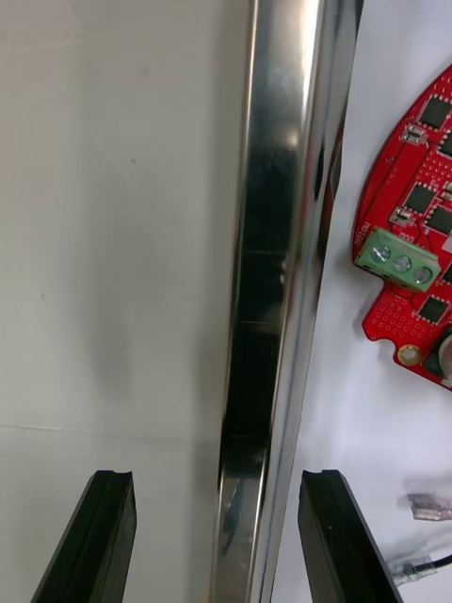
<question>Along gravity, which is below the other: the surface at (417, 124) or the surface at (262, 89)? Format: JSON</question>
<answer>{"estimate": "surface at (417, 124)"}</answer>
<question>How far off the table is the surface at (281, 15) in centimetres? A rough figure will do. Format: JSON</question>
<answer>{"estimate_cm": 3}</answer>
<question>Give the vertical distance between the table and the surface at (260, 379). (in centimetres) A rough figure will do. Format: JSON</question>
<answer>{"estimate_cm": 3}</answer>
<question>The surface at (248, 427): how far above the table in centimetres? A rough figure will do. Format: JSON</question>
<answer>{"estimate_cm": 3}</answer>
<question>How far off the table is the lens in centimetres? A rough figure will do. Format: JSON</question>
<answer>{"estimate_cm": 10}</answer>
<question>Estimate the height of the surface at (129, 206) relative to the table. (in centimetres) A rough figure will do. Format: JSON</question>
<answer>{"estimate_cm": 0}</answer>
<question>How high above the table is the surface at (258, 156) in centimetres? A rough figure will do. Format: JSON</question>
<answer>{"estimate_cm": 3}</answer>
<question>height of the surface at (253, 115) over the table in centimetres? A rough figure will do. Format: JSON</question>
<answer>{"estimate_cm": 3}</answer>
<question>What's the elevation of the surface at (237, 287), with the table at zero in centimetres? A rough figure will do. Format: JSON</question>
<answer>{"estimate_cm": 3}</answer>
